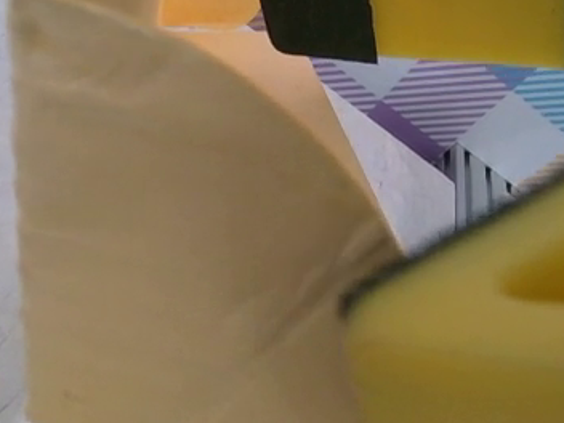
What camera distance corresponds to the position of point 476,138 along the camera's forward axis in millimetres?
656

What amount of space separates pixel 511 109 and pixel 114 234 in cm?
63.3

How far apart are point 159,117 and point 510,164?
0.666 meters

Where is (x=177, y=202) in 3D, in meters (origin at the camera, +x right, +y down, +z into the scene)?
(-0.009, -0.001, 0.052)

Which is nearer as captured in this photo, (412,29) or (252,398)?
(252,398)

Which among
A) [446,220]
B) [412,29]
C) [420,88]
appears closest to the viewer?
[412,29]

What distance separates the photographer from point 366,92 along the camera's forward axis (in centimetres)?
64.5

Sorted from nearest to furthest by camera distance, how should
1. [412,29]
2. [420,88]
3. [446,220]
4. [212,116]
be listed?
1. [212,116]
2. [412,29]
3. [446,220]
4. [420,88]

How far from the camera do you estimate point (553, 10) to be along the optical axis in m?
0.126

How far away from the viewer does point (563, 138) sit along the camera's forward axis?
63.7 centimetres

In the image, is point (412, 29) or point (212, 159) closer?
point (212, 159)

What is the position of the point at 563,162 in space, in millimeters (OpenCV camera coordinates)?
(285, -49, 651)

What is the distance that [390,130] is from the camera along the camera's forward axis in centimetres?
66.0

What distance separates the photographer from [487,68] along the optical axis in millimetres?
608

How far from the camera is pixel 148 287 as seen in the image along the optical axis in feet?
0.176

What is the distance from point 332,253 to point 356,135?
19.59 inches

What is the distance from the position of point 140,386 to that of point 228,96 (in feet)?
0.087

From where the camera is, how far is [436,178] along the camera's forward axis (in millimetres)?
586

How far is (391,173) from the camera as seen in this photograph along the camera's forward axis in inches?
21.33

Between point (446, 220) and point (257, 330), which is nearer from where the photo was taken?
point (257, 330)

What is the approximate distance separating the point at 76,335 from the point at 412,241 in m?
0.459

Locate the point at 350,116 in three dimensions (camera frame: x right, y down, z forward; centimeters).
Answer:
(5.9, -8.3, 55.8)

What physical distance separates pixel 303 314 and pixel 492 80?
2.003 ft
